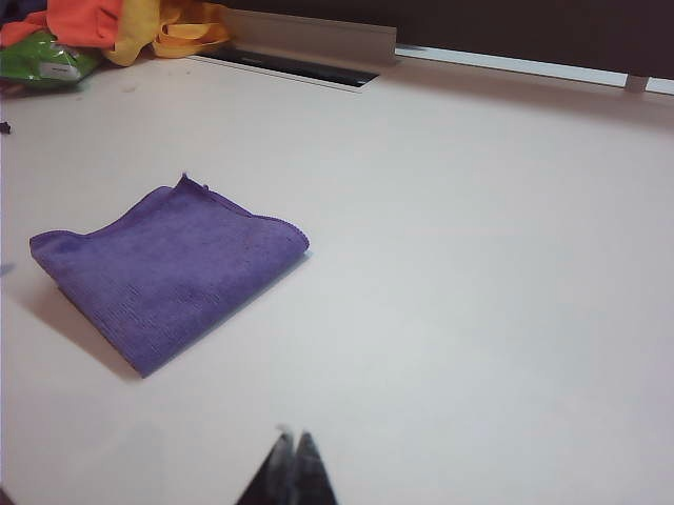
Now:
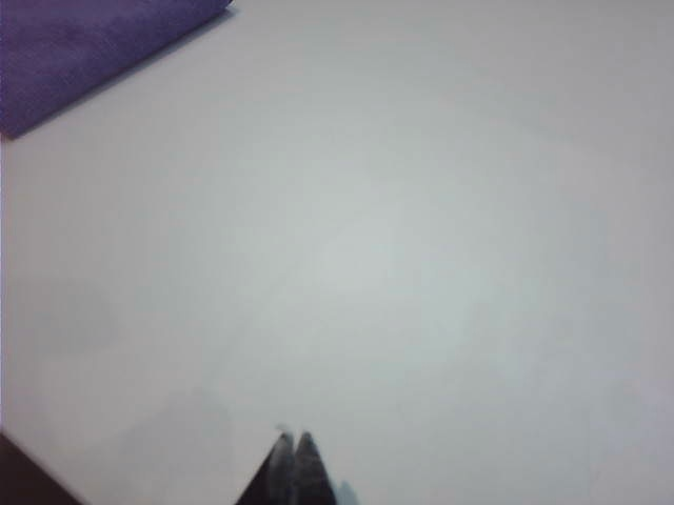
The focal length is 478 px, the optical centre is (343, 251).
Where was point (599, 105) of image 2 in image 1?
[604, 354]
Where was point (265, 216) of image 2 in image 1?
[335, 458]
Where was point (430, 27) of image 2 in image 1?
[461, 273]
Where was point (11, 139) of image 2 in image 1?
[143, 377]
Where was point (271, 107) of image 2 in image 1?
[337, 350]
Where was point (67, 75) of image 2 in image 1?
[188, 325]
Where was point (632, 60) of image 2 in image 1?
[631, 307]
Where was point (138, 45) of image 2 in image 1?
[239, 296]
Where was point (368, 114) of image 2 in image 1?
[413, 358]
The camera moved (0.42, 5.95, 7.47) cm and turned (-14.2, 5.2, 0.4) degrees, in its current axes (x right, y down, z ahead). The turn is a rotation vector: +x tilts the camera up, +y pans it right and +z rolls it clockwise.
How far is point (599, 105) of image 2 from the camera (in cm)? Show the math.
Match in image 1: (604, 354)
Lens distortion: small
With the camera's turn undone = (604, 354) rotated by (14.2, -5.2, -0.4) degrees = (546, 231)
Disparity in y = 231 - 105 = 126 px
Pixels from centre = 231 - 251 = -20 px
Depth = (focal length × move down - pixels from centre × move ahead) / disparity = (478 × 5.95 - (-20) × 7.47) / 126 = (2844.1 - (-149.4)) / 126 = 2993.5 / 126 = 23.8 cm
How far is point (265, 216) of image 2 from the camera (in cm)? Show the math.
Match in image 1: (335, 458)
Lens distortion: small
With the camera's turn undone = (335, 458) rotated by (14.2, -5.2, -0.4) degrees = (294, 329)
Disparity in y = 329 - 216 = 113 px
Pixels from centre = 329 - 251 = 78 px
Depth = (focal length × move down - pixels from centre × move ahead) / disparity = (478 × 5.95 - 78 × 7.47) / 113 = (2844.1 - 582.66) / 113 = 2261.44 / 113 = 20.0 cm
